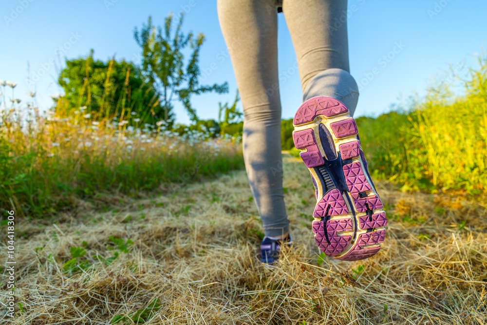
What's nearer the camera in this picture, the purple running shoe located at (339,181) or the blue sneaker located at (272,248)? Reply in plain English. Answer: It's the purple running shoe.
From this vantage point, how far off is the point at (445,262), in inches? Reply in plain English. Answer: Looks like 26.1 inches.
what is distance between the blue sneaker located at (272,248) and the purple running shoe located at (339,181)
I need it in inches. Reply in plain English. Answer: I get 11.9 inches.
Could you estimate how far the point at (262,74) is from the camera, in inches? Reply in plain English. Answer: Estimated at 28.0 inches.
Camera distance of the point at (274,121), in inches? Reply in plain English. Answer: 28.6 inches, roughly.
What distance separates the point at (260,163) from the point at (274,121), in inches? Reply in plain English. Answer: Around 4.2 inches, point to point.
How much distance separates the camera from the point at (260,163), in inches? Reply in plain English. Answer: Estimated at 28.1 inches.
